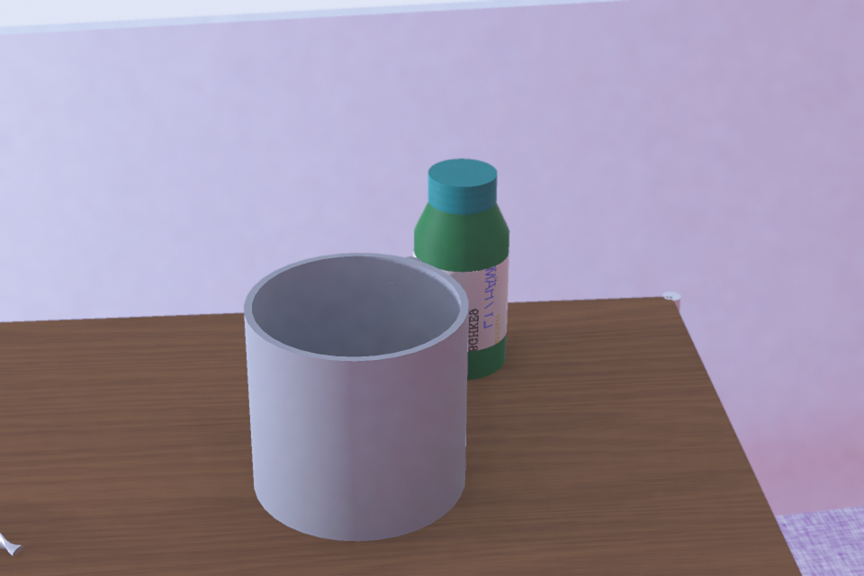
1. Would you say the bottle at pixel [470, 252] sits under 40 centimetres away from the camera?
Nope
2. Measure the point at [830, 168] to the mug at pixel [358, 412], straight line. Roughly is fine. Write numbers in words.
One hundred one centimetres
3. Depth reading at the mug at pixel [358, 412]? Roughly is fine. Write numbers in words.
Fifty-eight centimetres
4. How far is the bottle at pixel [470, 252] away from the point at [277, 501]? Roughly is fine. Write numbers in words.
Fourteen centimetres
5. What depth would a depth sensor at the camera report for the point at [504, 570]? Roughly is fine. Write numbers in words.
Fifty-nine centimetres
